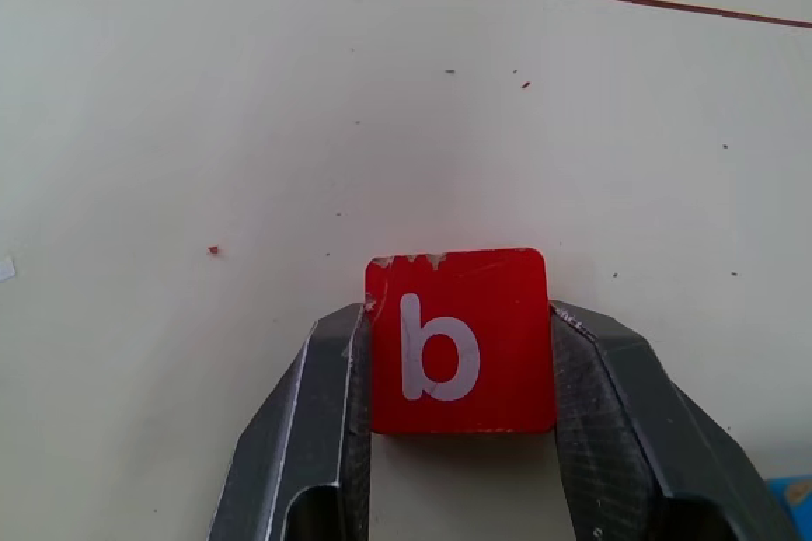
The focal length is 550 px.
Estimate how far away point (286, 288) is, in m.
0.12
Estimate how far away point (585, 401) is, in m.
0.07
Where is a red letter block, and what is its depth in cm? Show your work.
Pixel: (462, 318)
Endpoints: (454, 252), (465, 430)
Span in pixels = sqrt((465 - 454)**2 + (430 - 252)**2) = 178 px
True span ~ 3.1 cm
Depth = focal length * true span / span in pixels = 550 * 3.1 / 178 = 9.6 cm
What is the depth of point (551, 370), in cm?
9.0
